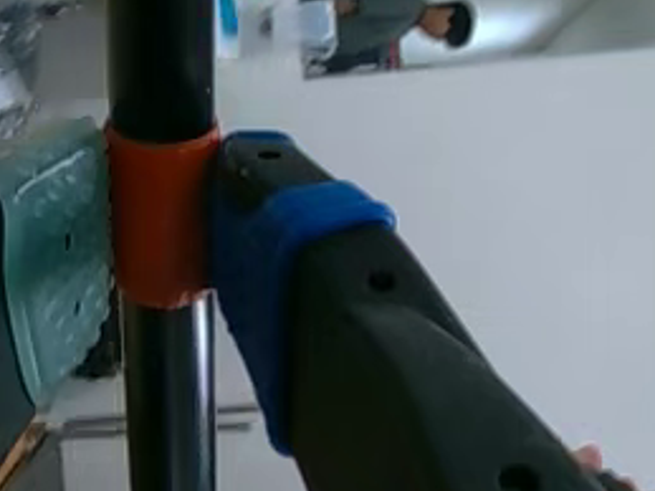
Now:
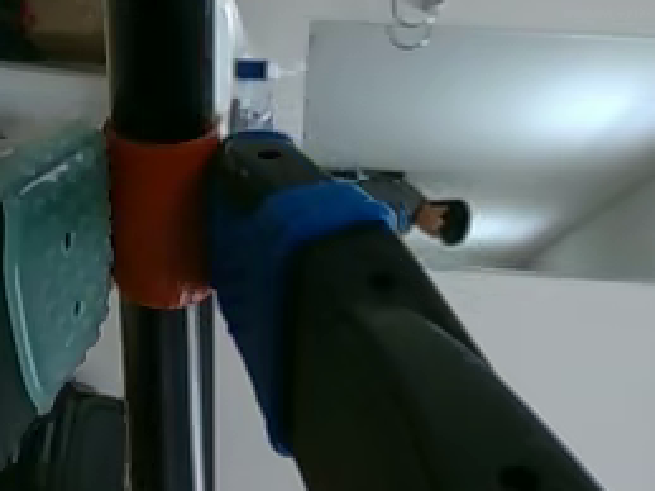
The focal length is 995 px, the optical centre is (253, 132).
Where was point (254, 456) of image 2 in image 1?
hidden
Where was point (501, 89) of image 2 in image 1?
out of view
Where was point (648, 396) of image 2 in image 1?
out of view
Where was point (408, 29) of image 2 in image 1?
out of view
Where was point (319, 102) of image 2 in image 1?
out of view
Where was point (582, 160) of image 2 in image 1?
out of view
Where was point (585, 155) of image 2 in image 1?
out of view
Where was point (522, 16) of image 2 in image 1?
out of view
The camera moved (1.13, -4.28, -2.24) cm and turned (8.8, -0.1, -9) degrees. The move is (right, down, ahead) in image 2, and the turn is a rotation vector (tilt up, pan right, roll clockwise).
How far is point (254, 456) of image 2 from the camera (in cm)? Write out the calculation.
Same point in image 1: hidden, so can't triangulate
Depth ≈ 214.5 cm
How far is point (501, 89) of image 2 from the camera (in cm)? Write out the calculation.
Same point in image 1: out of view, so can't triangulate
Depth ≈ 236.3 cm
